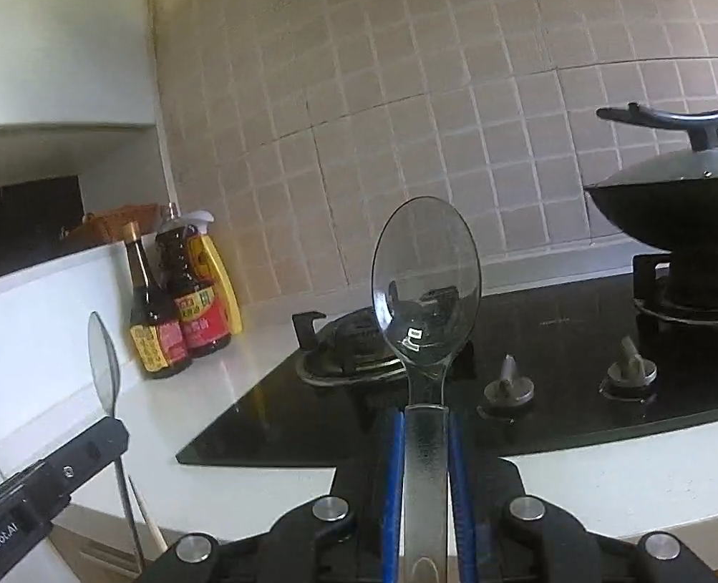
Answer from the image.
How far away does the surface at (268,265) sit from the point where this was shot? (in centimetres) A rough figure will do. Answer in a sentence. The depth is 92 centimetres.
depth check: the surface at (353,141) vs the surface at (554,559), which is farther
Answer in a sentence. The surface at (353,141) is further.
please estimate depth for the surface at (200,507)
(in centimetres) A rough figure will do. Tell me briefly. Depth: 31 centimetres.
